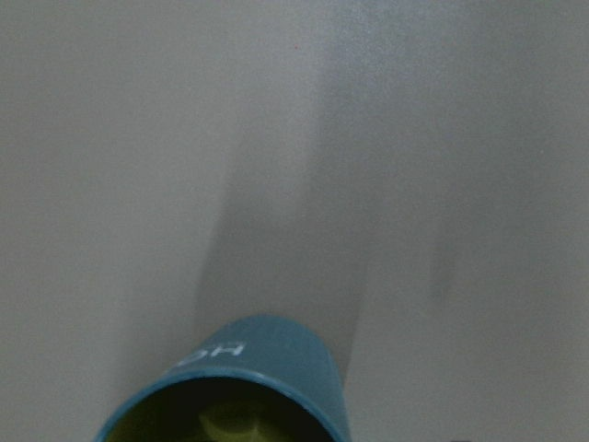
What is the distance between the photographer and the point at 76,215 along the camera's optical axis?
0.228m

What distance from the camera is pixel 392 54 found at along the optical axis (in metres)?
0.218

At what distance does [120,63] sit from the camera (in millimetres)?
229

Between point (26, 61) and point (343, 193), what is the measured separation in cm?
18.8

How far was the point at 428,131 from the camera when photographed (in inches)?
8.47

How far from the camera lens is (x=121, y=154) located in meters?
0.227

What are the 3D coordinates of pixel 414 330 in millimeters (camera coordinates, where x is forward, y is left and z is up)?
(213, -59, -55)

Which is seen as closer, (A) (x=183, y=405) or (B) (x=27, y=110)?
(A) (x=183, y=405)

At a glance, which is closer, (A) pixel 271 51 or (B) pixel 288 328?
(B) pixel 288 328

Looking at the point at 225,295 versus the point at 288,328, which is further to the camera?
the point at 225,295

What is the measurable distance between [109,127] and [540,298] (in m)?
0.238

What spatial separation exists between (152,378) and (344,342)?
0.335 ft

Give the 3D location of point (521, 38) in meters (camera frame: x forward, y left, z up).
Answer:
(0.213, -0.113, 0.091)

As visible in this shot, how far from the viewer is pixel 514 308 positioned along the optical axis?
210 millimetres

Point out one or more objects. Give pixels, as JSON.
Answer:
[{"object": "cup", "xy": [242, 383]}]

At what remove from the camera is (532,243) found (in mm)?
210

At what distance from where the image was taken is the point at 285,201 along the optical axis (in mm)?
220

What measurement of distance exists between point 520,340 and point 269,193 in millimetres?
144
